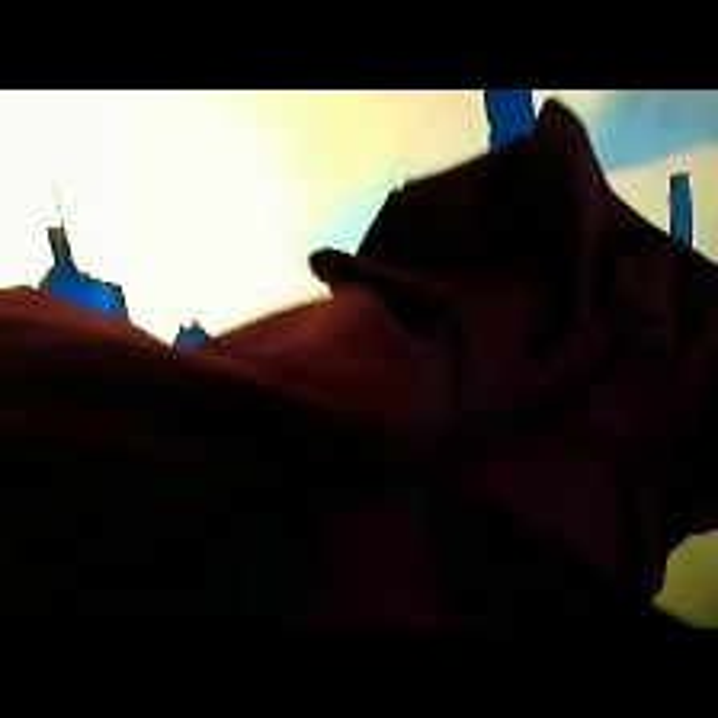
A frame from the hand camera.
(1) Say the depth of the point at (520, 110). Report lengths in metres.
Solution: 0.374 metres.
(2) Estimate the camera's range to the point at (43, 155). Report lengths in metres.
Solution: 0.272 metres.
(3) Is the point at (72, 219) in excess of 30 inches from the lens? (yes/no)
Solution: No.
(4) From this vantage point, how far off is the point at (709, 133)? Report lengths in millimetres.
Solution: 449 millimetres.
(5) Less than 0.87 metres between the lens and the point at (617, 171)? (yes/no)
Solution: Yes.
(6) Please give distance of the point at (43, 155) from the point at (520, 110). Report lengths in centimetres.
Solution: 22.4 centimetres.
